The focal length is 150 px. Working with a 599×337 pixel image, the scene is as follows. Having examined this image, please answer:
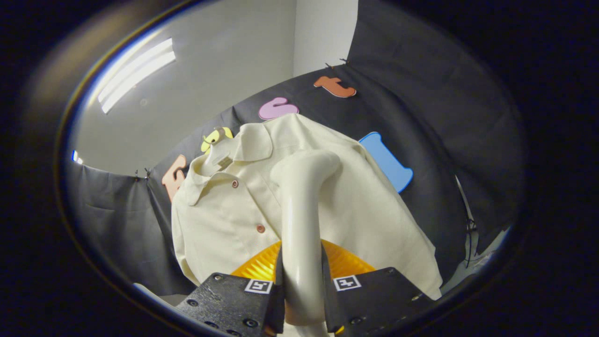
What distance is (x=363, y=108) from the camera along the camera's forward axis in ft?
2.22

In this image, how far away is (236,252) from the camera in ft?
0.62

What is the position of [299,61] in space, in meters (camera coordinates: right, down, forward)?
(-0.047, -1.733, 1.498)

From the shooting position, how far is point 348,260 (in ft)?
0.30

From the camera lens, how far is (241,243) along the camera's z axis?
19.6 centimetres

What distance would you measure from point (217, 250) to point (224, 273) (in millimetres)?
47

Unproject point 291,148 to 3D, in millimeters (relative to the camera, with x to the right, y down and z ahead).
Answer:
(-20, -53, 263)

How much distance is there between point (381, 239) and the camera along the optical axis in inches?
6.85

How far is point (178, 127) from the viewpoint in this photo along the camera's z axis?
142.3cm

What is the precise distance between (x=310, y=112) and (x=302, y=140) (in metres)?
0.52

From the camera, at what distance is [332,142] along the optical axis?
0.822 feet

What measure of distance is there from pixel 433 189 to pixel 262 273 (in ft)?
2.26

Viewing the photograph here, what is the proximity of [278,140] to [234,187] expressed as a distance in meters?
0.12

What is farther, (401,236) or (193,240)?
(193,240)

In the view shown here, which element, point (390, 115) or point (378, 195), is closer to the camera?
point (378, 195)

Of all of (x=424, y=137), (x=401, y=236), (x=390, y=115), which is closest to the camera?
(x=401, y=236)

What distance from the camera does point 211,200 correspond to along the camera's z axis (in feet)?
0.75

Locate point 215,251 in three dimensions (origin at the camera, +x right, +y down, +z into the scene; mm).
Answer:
(-143, 143, 191)

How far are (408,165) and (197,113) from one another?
227.6cm

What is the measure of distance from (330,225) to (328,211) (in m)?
0.02

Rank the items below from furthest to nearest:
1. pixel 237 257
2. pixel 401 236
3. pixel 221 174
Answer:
pixel 221 174 > pixel 237 257 > pixel 401 236

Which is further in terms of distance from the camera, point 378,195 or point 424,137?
point 424,137

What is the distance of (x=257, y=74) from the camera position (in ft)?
5.24
